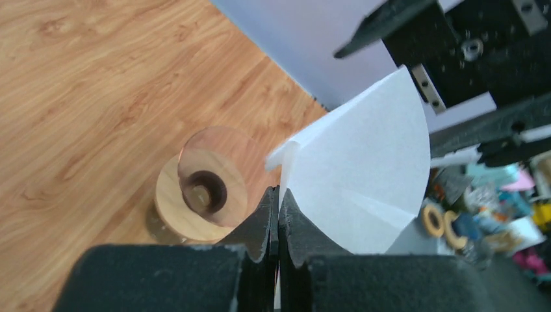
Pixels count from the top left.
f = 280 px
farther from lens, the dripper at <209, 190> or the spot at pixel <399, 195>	The dripper at <209, 190>
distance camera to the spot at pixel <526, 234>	122 inches
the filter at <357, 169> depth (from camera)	6 inches
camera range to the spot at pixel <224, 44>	27 inches
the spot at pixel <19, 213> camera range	14 inches
